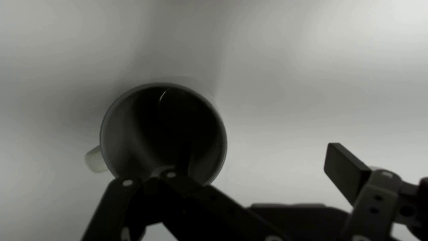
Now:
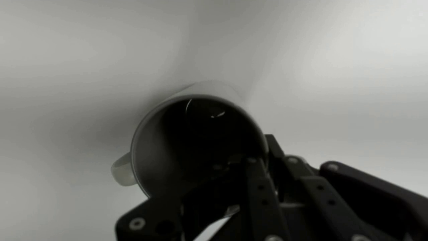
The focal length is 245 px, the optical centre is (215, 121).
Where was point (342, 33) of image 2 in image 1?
[401, 134]
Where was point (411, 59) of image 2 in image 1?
out of view
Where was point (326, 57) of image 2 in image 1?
[388, 152]
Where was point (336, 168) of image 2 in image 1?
on the gripper
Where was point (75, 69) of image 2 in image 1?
hidden
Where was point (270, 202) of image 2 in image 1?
on the gripper
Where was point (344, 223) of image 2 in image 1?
on the gripper
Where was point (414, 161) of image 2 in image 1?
out of view
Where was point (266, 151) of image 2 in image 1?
on the gripper
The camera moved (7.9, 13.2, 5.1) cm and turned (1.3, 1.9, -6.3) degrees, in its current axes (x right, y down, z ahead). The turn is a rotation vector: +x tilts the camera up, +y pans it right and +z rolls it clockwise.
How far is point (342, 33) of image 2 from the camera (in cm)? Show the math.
Match in image 1: (401, 134)
Lens distortion: small
Without the rotation = (401, 134) rotated by (-1.3, -1.9, 6.3) degrees = (386, 159)
Shift in y = 159 - 33 = 126 px
Pixels from centre = 159 - 121 = 38 px
Depth = (focal length * move down - pixels from centre * move ahead) / shift = (245 * 13.2 - 38 * 5.1) / 126 = (3234 - 193.8) / 126 = 3040.2 / 126 = 24.1 cm
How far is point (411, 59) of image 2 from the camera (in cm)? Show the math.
Match in image 1: out of view, so can't triangulate
Estimated depth: about 25.2 cm
